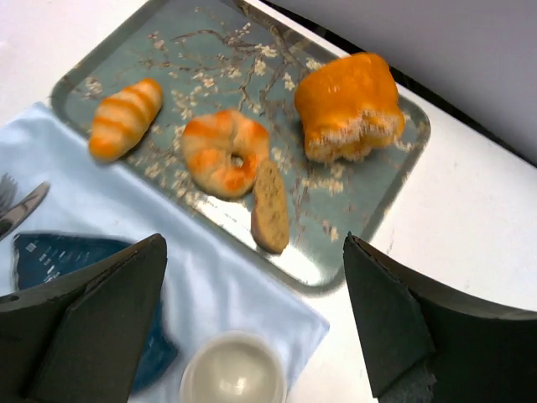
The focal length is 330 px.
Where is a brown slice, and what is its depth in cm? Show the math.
Position in the image: (269, 206)
Edge pixels: (270, 159), (270, 253)
Apparent size = 253 - 159 = 94 px
Actual size: about 10.9 cm
Distance = focal length * actual size / apparent size = 330 * 10.9 / 94 = 38.3 cm
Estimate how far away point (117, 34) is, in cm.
47.3
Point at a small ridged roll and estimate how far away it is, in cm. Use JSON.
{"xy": [123, 119], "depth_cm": 38.6}
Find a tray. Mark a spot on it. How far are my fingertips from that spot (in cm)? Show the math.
Where the fingertips would meet: pixel (254, 243), depth: about 14.9 cm
Tray: pixel (394, 180), depth: about 43.6 cm
Ahead = object depth - fingertip depth = 43.6 - 14.9 = 28.7 cm
Right of the fingertips: about 17.4 cm
Down from the fingertips: about -5.1 cm
Distance = sqrt(ahead^2 + right^2 + down^2) = sqrt(28.7^2 + 17.4^2 + (-5.1)^2) = 33.9 cm
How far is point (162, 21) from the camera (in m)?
0.487
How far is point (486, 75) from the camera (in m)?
0.422
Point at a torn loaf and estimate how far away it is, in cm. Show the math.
Position in the image: (347, 104)
Edge pixels: (301, 121), (397, 96)
Apparent size = sqrt((397 - 301)^2 + (121 - 96)^2) = 99 px
Actual size: about 11.0 cm
Distance = focal length * actual size / apparent size = 330 * 11.0 / 99 = 36.7 cm
